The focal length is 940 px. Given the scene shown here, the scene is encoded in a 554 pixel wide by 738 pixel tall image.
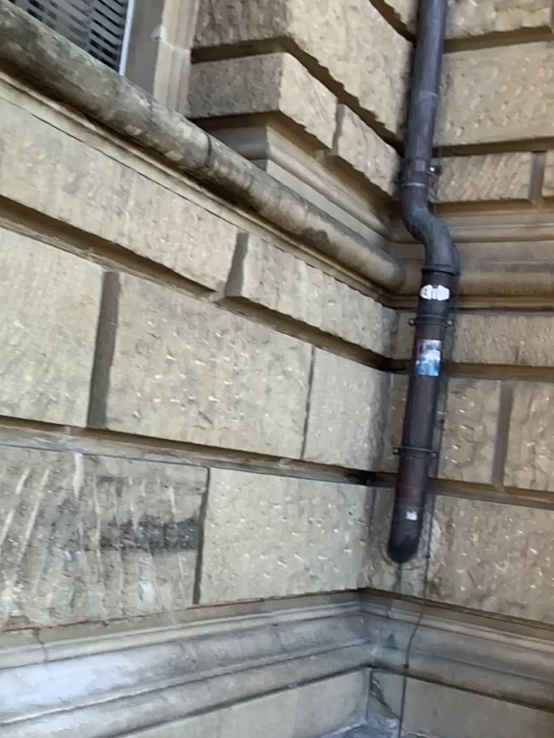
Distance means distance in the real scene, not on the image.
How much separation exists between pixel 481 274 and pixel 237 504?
1632 mm

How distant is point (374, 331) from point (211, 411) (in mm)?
1224

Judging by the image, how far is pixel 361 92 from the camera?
393 centimetres

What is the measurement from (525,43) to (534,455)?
6.05 feet

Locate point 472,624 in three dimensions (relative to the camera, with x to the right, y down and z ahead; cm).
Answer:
(81, 106, 385)

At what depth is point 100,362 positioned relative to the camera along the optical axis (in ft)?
8.30

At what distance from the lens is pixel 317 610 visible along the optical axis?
3666 mm

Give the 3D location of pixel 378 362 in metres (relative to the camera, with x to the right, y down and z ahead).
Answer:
(0.44, -0.03, 4.00)

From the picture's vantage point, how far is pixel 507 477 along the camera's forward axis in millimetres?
3848

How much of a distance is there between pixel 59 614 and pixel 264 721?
1.06m

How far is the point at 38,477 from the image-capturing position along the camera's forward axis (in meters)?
2.31

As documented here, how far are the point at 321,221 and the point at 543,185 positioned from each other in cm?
108

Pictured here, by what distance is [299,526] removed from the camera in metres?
3.48

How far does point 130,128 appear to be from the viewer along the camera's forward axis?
8.40 ft

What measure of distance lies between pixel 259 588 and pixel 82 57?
6.01 feet

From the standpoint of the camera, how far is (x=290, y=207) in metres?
3.36

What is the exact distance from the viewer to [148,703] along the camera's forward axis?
2.61 meters

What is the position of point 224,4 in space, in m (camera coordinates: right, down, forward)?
(-0.20, -1.39, 3.61)
